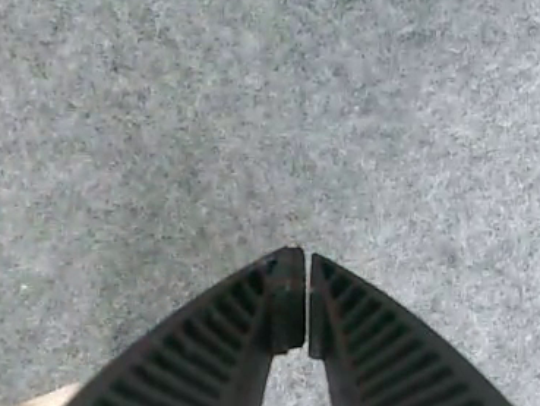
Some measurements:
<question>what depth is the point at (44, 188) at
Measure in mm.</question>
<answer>247 millimeters or so.</answer>
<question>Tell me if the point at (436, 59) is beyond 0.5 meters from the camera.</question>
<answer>nope</answer>
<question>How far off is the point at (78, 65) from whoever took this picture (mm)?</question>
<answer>Approximately 235 millimeters.</answer>
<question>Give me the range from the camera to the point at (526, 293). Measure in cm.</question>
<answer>26.0 centimeters or so.</answer>
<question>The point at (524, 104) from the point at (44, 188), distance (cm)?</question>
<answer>~17.8 centimeters</answer>
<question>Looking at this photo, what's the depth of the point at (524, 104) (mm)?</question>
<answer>The depth is 238 millimeters.</answer>
